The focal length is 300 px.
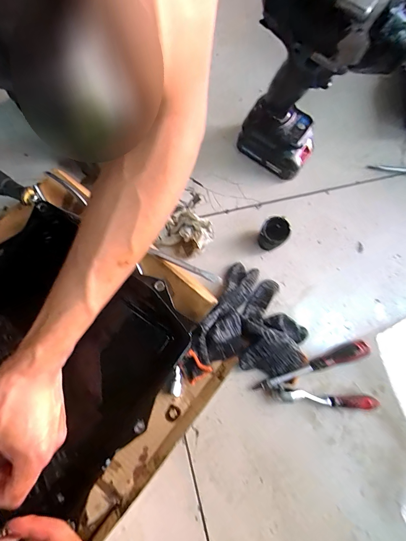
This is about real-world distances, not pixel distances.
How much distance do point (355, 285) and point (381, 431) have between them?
0.641ft

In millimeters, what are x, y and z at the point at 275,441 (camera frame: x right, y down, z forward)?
(95, 224, 395)

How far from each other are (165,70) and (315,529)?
0.504 meters

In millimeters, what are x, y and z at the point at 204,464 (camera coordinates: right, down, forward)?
(1, 248, 385)

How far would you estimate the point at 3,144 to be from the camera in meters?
0.478

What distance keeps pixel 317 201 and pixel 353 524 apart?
0.429m

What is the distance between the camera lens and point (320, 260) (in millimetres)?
451

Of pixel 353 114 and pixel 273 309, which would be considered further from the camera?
pixel 353 114

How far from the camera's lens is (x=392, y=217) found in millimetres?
451

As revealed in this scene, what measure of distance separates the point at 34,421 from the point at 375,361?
15.62 inches

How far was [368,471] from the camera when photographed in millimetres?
387

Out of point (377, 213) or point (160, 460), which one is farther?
point (377, 213)

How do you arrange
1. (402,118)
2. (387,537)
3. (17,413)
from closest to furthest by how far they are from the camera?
(17,413) → (387,537) → (402,118)

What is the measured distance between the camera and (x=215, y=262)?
0.449 m

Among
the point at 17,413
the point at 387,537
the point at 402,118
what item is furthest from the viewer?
the point at 402,118

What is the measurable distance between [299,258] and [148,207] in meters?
0.280

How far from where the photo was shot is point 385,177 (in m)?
0.453

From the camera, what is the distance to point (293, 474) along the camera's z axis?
38.7cm

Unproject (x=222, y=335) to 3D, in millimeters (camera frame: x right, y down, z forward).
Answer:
(26, 86, 397)

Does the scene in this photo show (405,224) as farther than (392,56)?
Yes

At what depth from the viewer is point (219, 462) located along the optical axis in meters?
0.387

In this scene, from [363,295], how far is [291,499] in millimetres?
285

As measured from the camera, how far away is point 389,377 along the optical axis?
15.37 inches
